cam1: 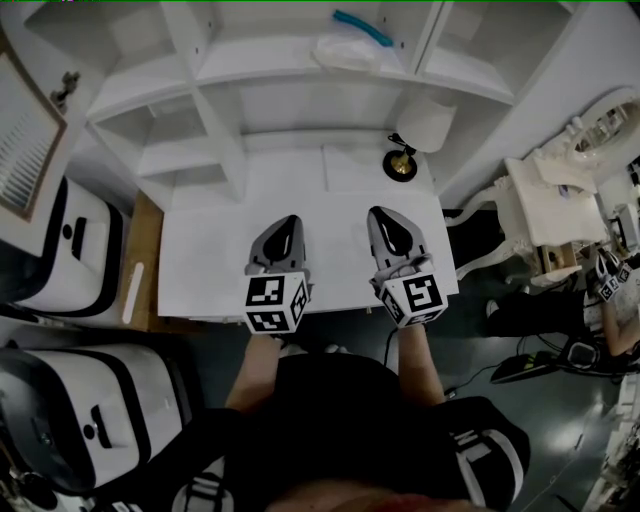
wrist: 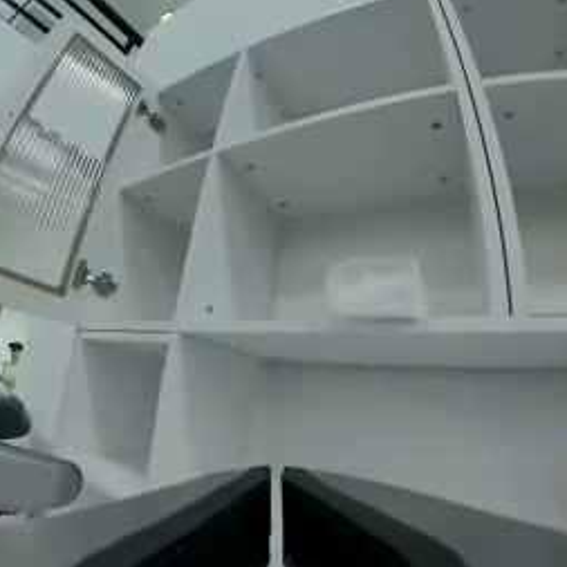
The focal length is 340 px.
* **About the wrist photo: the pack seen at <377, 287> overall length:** 10.3 centimetres
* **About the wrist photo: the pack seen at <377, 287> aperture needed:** 6.7 centimetres
